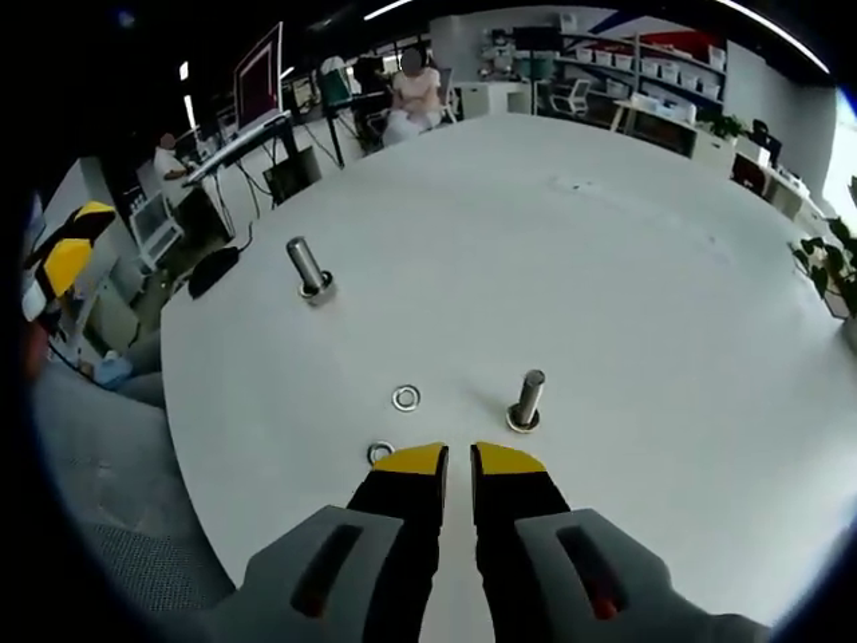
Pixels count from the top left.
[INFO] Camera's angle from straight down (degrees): 41
